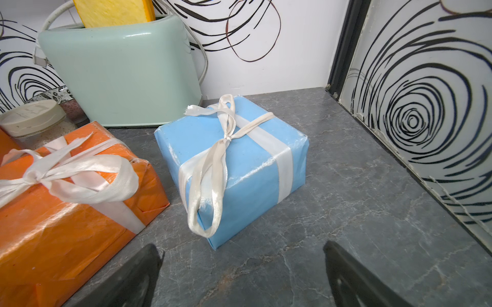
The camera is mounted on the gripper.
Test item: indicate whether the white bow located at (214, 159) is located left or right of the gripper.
I'm going with left.
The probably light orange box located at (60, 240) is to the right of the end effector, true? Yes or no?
No
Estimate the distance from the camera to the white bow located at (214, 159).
Looks like 149 millimeters.
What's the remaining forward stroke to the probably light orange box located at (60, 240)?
The probably light orange box located at (60, 240) is 29 millimeters ahead.
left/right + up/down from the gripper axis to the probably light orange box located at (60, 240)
In the gripper's frame, pointing the fingers straight at the probably light orange box located at (60, 240) calls for a shift of 143 millimeters to the left and 30 millimeters down.
